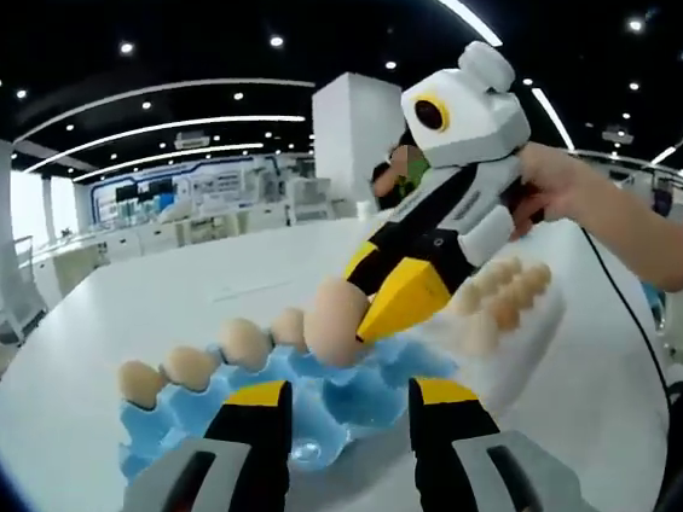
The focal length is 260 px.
Give me the depth of the point at <219, 248>.
1) 75.5 cm 2) 119.4 cm 3) 47.8 cm
1
I need to know which is nearer the camera, the point at <456, 400> or the point at <282, 262>.
1) the point at <456, 400> 2) the point at <282, 262>
1
closest to cam between the point at <229, 318> and the point at <381, 149>?
1) the point at <381, 149> 2) the point at <229, 318>
2
distance camera the point at <248, 232>
1) 123.1 cm 2) 584.0 cm 3) 268.2 cm 4) 56.5 cm
3
Work out how far the point at <261, 234> is from the camera's viewpoint.
1) 169.4 cm 2) 91.9 cm
2
